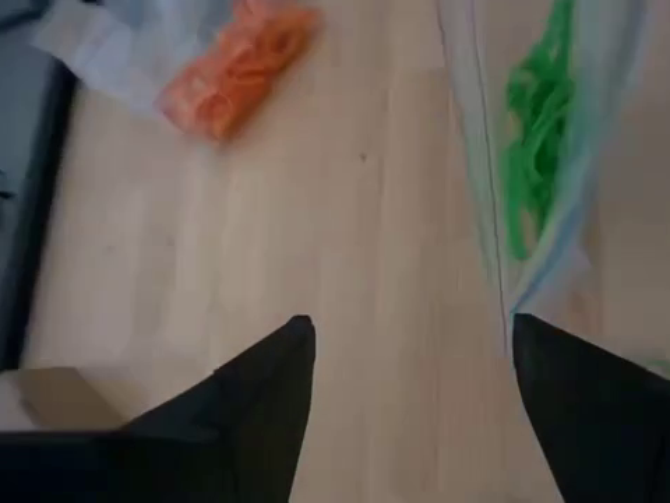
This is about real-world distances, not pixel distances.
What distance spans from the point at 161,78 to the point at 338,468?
32.1 cm

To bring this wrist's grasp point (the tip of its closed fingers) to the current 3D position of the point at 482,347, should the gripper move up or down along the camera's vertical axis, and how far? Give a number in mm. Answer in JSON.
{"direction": "down", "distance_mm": 34}

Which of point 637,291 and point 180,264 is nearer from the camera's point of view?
point 637,291

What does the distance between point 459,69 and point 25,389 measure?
378mm

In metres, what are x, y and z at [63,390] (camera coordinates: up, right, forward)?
(-0.106, -0.206, 0.362)

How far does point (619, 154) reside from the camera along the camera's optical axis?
9.26 inches

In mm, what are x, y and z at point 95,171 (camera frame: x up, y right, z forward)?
(75, -222, 443)

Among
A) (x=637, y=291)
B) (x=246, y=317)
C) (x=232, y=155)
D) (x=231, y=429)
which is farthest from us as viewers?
(x=232, y=155)

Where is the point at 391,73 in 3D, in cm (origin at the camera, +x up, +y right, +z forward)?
(12.5, 4.0, 31.4)

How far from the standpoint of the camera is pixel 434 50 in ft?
0.991

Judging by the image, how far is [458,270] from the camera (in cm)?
26.4

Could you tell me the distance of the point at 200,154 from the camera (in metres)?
0.384

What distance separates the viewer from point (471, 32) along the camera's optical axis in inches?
11.50

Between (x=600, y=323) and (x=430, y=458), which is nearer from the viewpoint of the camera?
(x=600, y=323)

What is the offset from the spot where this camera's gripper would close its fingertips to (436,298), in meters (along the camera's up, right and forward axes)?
(-0.008, 0.040, 0.159)

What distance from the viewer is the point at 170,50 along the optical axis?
0.376 meters

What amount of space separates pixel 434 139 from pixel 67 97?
39.4 centimetres

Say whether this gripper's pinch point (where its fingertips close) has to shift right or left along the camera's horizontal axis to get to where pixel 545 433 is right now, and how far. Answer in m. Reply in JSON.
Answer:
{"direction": "right", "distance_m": 0.022}

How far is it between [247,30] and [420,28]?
0.126 m

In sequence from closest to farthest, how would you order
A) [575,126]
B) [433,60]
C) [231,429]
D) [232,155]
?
[231,429], [575,126], [433,60], [232,155]

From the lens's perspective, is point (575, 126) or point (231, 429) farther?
point (575, 126)

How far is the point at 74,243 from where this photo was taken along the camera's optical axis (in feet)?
1.424

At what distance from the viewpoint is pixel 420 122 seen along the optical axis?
29.6cm

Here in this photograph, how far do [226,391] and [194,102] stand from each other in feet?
1.065

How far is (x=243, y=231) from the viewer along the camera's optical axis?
346mm

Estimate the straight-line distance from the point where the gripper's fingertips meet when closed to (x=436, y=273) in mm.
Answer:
168

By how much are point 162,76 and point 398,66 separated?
0.632ft
